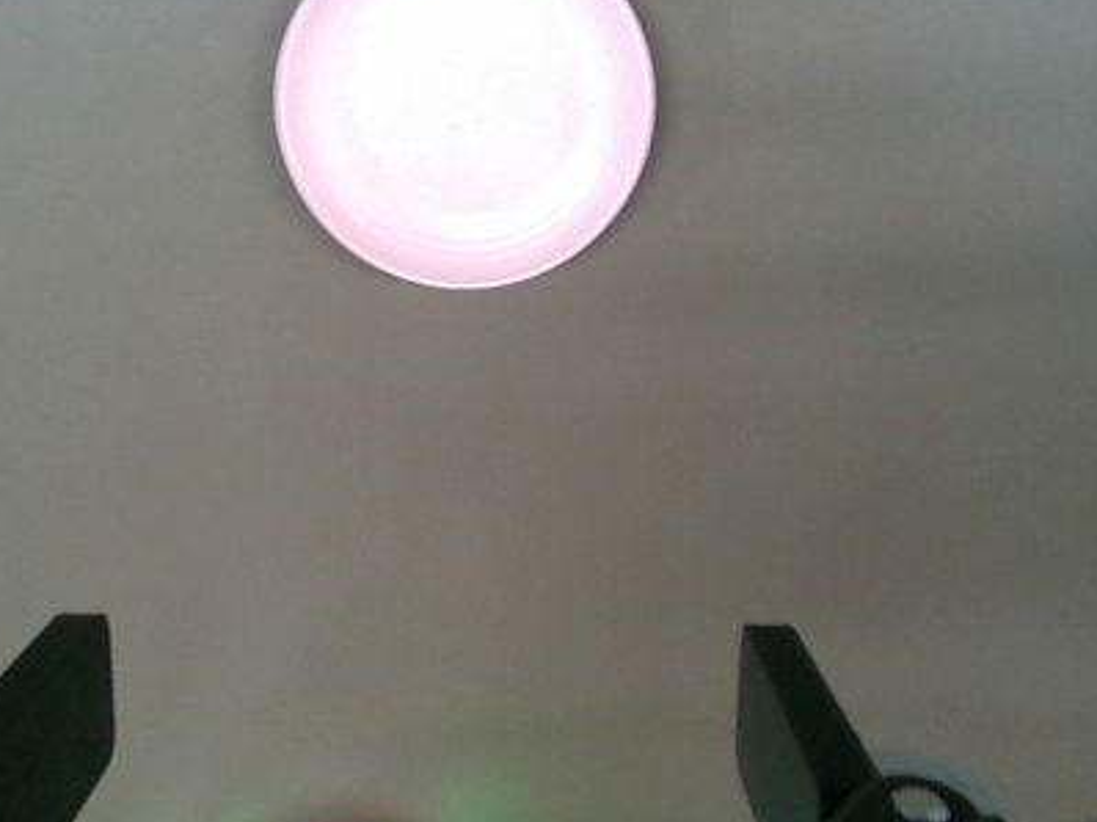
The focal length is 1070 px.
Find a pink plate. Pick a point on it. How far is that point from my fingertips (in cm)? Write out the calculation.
Where the fingertips would meet: pixel (426, 686), depth ≈ 16.4 cm
Pink plate: pixel (464, 64), depth ≈ 57.8 cm
Forward = object depth - fingertip depth = 57.8 - 16.4 = 41.4 cm
Right of the fingertips ≈ -0.6 cm
Down from the fingertips ≈ -18.0 cm
Distance = √(forward² + right² + down²) = √(41.4² + (-0.6)² + (-18.0)²) = 45.1 cm
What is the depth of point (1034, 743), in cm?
71.0
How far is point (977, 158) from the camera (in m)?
0.60
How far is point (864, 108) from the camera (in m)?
0.60
